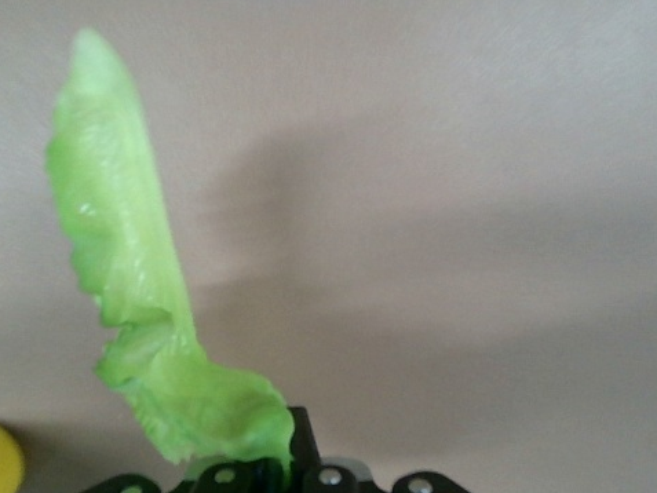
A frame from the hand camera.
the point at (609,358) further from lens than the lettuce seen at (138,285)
Yes.
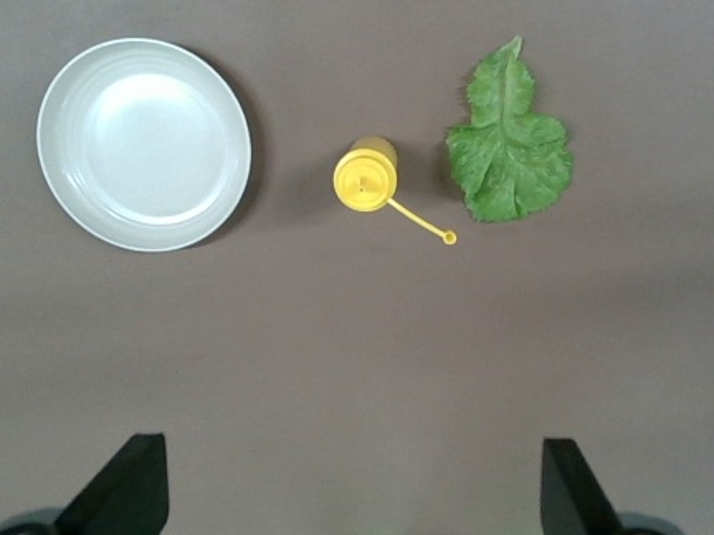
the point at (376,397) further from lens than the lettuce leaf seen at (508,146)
Yes.
